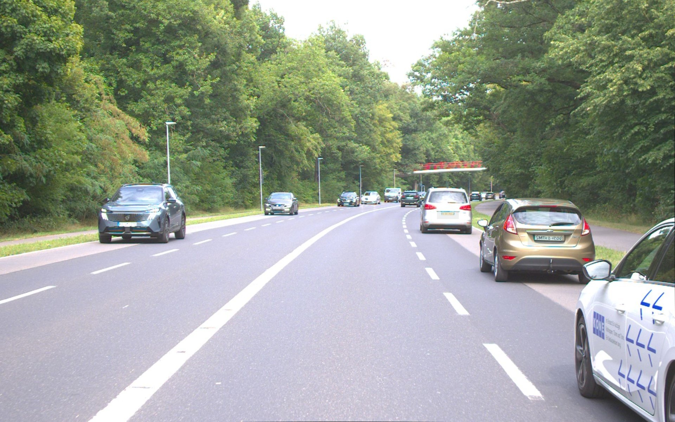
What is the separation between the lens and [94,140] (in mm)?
54217

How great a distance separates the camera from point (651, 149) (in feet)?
140

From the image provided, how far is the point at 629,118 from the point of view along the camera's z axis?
43.1 metres

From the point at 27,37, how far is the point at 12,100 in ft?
8.53

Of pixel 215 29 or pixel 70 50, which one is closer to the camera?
pixel 70 50

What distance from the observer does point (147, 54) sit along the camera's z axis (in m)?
71.5

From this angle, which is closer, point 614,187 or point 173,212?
point 173,212

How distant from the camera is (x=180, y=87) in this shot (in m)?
70.9

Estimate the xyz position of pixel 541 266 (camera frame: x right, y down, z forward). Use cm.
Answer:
(333, 96, 1945)

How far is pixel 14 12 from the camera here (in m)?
38.3

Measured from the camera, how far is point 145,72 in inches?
2854

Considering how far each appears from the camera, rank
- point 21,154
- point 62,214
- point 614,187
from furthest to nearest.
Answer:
point 614,187
point 62,214
point 21,154

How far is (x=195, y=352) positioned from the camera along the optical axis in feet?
37.9

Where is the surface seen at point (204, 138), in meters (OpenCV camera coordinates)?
(-8.66, -4.47, 79.61)

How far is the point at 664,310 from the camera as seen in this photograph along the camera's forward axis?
275 inches

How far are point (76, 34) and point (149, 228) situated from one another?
9315mm

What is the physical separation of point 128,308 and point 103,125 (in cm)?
4588

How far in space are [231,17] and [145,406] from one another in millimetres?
63909

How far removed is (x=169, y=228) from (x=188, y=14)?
1501 inches

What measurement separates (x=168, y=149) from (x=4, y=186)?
28135mm

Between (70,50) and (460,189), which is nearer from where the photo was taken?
(70,50)

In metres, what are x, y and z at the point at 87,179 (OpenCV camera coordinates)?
(-10.94, -1.20, 53.07)

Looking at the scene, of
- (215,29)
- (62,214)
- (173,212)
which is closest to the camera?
(173,212)
